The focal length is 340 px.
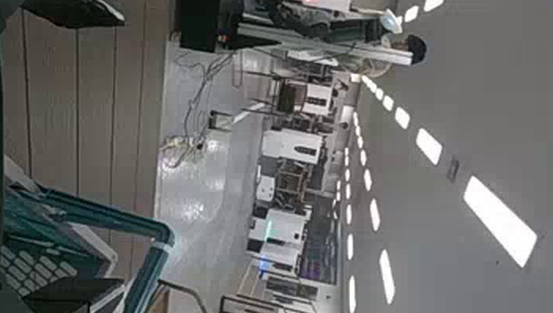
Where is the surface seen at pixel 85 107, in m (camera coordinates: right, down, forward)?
(-0.289, -0.074, 0.529)

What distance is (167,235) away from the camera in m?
0.272

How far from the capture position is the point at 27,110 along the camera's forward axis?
432 mm

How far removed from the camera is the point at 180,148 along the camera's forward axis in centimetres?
269.2

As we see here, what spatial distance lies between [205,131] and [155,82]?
2396 millimetres

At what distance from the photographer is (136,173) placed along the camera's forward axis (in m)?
0.714

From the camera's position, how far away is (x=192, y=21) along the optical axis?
7.094 ft

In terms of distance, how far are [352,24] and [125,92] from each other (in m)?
1.693

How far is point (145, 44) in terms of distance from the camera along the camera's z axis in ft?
2.098

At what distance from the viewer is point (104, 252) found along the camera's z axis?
32.6 centimetres

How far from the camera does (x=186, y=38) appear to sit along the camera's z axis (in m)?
2.206

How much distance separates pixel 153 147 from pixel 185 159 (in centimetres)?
209.6

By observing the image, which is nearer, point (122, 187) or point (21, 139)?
point (21, 139)

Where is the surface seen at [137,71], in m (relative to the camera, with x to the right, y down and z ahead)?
(-0.253, -0.156, 0.634)

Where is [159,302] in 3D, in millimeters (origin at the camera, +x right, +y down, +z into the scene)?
(-648, 818, 1917)

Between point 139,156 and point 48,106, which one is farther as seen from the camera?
point 139,156

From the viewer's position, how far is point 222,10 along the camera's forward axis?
7.013ft

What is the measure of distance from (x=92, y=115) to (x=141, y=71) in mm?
141

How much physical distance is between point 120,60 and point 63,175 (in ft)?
0.680

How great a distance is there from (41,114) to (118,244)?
14.11 inches
